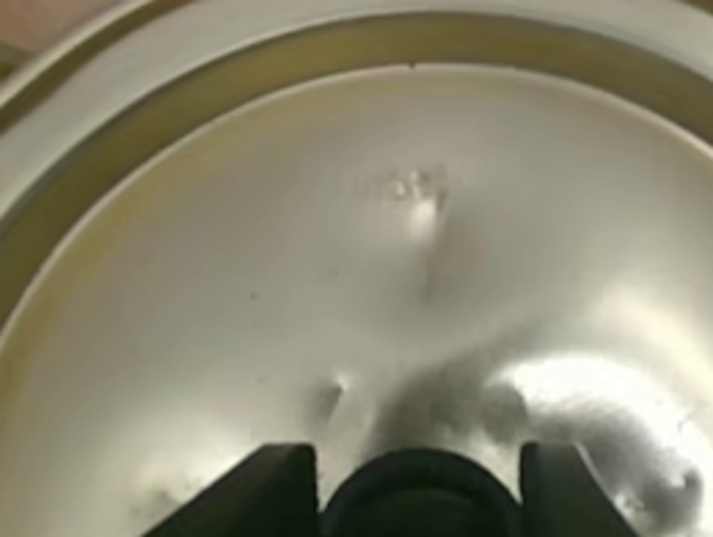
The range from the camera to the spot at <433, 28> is 0.147 meters.
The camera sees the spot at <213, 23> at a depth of 0.149 meters.
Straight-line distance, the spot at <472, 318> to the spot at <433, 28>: 0.040 meters.
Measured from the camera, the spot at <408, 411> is 0.146 meters away.
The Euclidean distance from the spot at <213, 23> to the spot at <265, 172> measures 0.021 meters.
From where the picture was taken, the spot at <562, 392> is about 0.141 meters away.
